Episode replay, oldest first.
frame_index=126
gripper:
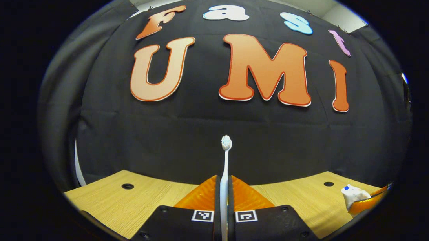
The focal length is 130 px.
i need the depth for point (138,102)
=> Approx. 48.4 centimeters
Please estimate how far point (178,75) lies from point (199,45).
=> Approx. 18.3 centimeters
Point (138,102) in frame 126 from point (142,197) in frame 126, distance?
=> Approx. 44.7 centimeters
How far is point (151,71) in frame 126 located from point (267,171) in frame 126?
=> Approx. 69.7 centimeters
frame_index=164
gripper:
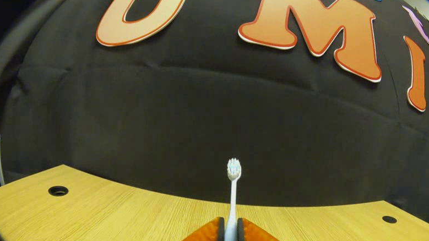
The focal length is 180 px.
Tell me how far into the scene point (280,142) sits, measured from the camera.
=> Approx. 35.4 centimeters
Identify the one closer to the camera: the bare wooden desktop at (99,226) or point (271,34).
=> The bare wooden desktop at (99,226)
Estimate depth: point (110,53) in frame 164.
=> Approx. 37.6 centimeters
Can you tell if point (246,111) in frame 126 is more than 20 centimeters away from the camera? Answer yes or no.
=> Yes
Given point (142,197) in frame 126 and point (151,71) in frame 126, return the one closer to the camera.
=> Point (142,197) in frame 126
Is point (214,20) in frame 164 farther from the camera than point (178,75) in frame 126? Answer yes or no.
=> No
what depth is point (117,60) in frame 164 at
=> Approx. 37.5 centimeters
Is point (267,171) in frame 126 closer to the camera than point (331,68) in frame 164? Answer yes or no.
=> No
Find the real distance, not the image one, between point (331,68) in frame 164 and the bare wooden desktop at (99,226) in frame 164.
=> Approx. 60.6 centimeters
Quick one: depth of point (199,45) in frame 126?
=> Approx. 44.8 centimeters
